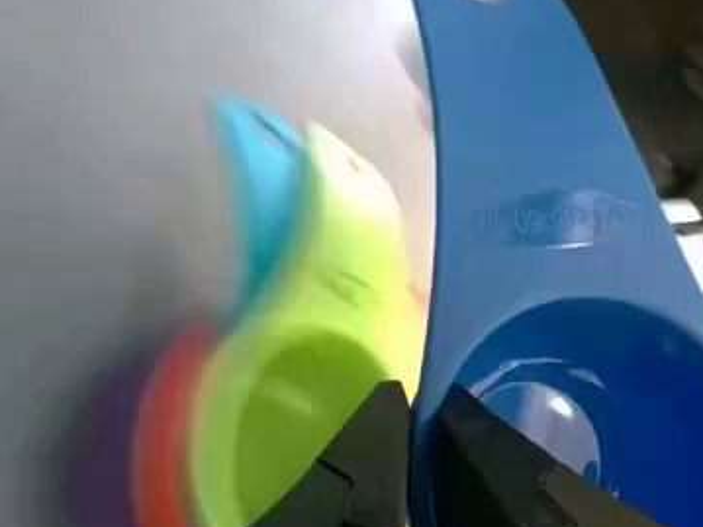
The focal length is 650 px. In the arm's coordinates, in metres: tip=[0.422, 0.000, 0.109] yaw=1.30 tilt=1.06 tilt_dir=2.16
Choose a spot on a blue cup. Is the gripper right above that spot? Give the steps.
Blue cup: pixel (590, 390)
Where the gripper would land: (225, 454)
Offset right in the image ≈ 0.026 m
Offset up in the image ≈ 0.007 m
Image right, in the arm's axes = (cos(yaw), sin(yaw)) = (cos(1.30), sin(1.30)) = (0.267, 0.964)
Image up, in the arm's axes = (-sin(yaw), cos(yaw)) = (-0.964, 0.267)
Move = offset right × image right + offset up × image up = 0.026 × (0.267, 0.964) + 0.007 × (-0.964, 0.267) = (0.000, 0.027) m
Target = tip + move = (0.422, 0.000) + (0.000, 0.027) = (0.422, 0.027) m
Distance to move = √(0.000² + 0.027²) = 0.027 m
Lined up (within 0.02 m)? 0.027 ≥ 0.02, so no
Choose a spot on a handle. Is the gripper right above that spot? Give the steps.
Handle: pixel (482, 38)
Where the gripper would land: (225, 454)
Offset right in the image ≈ 0.007 m
Offset up in the image ≈ 0.081 m
Image right, in the arm's axes = (cos(yaw), sin(yaw)) = (cos(1.30), sin(1.30)) = (0.267, 0.964)
Image up, in the arm's axes = (-sin(yaw), cos(yaw)) = (-0.964, 0.267)
Move = offset right × image right + offset up × image up = 0.007 × (0.267, 0.964) + 0.081 × (-0.964, 0.267) = (-0.076, 0.028) m
Target = tip + move = (0.422, 0.000) + (-0.076, 0.028) = (0.346, 0.028) m
Distance to move = √((-0.076)² + 0.028²) = 0.081 m
Lined up (within 0.02 m)? 0.081 ≥ 0.02, so no
